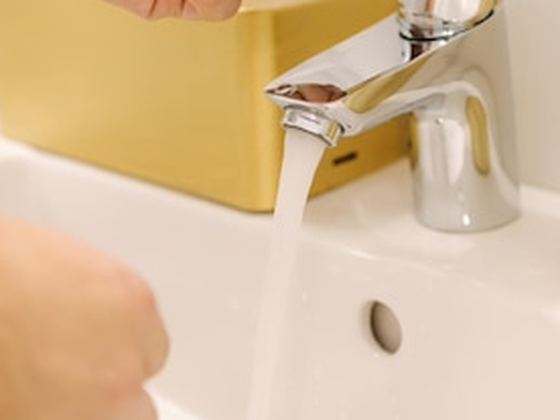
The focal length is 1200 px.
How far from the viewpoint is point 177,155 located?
66cm

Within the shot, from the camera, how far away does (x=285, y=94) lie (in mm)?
495

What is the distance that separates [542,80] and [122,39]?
23 cm

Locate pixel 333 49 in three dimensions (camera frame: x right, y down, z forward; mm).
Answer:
(24, -70, 521)

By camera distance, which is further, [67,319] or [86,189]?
[86,189]

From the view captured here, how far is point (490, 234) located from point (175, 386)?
0.65ft

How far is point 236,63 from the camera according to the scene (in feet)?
2.00

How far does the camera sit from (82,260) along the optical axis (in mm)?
326

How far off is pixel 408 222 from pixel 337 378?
9 centimetres

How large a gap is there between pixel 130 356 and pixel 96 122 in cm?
39

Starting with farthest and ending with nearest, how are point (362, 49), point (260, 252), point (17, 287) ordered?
1. point (260, 252)
2. point (362, 49)
3. point (17, 287)

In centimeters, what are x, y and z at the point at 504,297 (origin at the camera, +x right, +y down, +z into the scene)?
(10, 4, 52)

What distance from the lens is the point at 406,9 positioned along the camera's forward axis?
0.53m

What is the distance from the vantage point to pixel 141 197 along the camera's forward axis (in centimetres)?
68

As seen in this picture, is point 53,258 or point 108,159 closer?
point 53,258

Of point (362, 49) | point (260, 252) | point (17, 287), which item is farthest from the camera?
point (260, 252)

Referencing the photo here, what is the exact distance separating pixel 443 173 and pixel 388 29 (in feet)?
0.28

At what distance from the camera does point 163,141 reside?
0.66m

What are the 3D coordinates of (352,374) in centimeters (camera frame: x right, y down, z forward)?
(4, 8, 59)

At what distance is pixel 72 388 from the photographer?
31 cm

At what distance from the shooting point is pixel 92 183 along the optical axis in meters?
0.70

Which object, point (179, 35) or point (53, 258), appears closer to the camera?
point (53, 258)

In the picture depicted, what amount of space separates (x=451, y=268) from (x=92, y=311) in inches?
10.3
